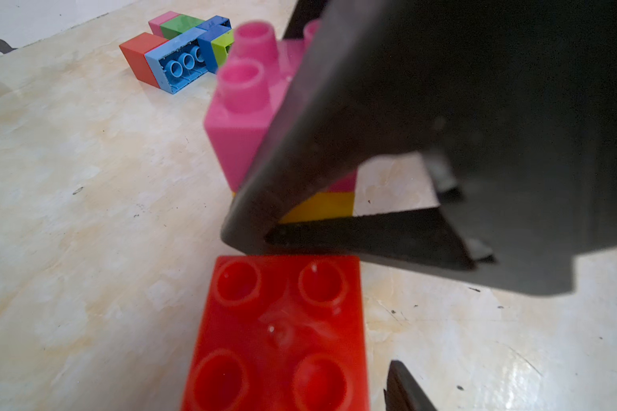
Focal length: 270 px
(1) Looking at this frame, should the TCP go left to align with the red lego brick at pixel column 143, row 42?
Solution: yep
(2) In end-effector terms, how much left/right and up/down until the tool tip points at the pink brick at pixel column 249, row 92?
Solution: left by 0.5 in / up by 3.4 in
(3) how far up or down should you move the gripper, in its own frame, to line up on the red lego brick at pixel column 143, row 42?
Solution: up by 4.8 in
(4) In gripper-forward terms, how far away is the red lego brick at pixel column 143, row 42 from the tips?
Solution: approx. 9.9 in
